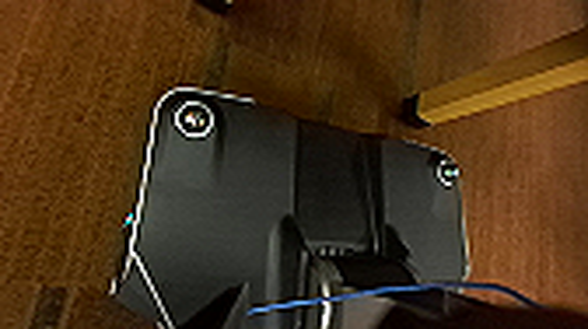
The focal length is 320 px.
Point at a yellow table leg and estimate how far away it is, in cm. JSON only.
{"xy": [498, 82], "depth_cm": 81.2}
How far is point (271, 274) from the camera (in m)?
0.480
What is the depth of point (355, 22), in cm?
102.9
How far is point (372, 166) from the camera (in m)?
0.643
